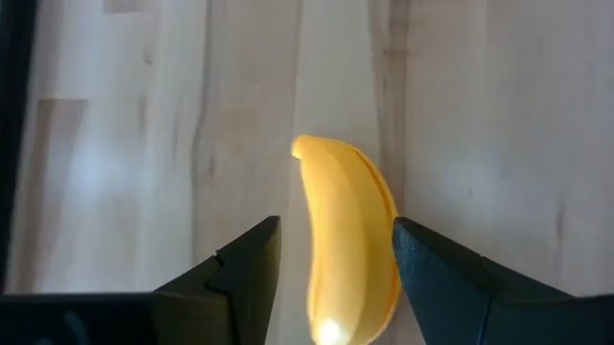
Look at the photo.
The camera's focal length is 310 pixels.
[request] Estimate depth: the point at (22, 73). Give it in meters.
[reply] Approximately 0.201m.
[request] What's the camera depth reading for the point at (396, 233)? Give it in meters.
[reply] Looks like 0.102m.
[request] The point at (561, 261) vs the point at (272, 219), which is nearer the lens?
[reply] That would be the point at (272, 219).
[request] From where this photo was taken, how far away is the point at (471, 152)? Give it in meters.
[reply] Depth: 0.139m.
[request] The point at (373, 176): less than 0.17m from camera?
[reply] yes
